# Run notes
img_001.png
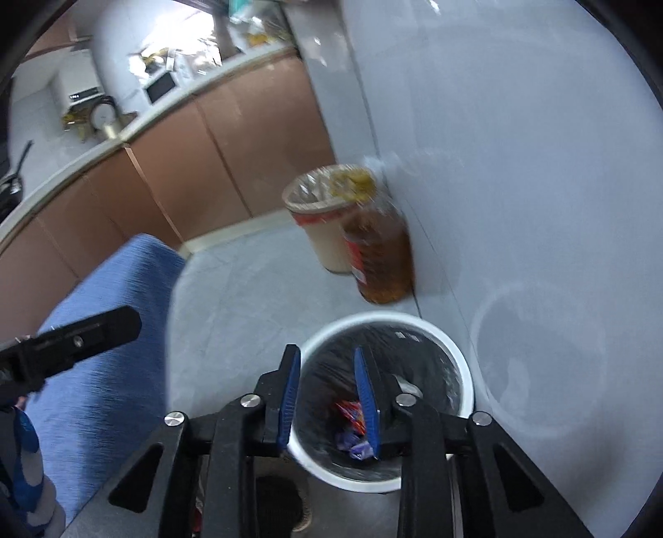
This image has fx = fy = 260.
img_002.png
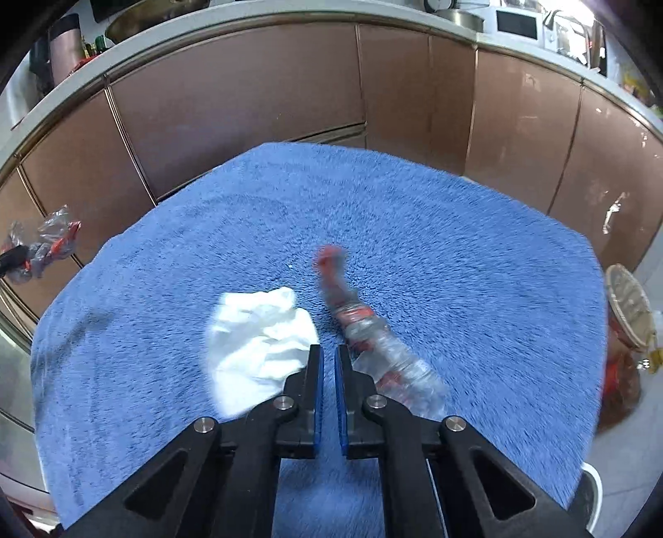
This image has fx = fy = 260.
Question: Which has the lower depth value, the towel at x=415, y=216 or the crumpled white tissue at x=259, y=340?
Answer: the crumpled white tissue

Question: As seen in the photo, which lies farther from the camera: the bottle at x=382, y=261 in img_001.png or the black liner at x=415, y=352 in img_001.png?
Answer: the bottle

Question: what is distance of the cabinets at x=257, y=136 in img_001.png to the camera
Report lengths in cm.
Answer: 85.2 cm

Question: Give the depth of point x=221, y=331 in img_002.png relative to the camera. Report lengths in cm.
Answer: 13.1 cm

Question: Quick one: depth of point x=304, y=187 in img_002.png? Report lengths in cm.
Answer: 28.7 cm

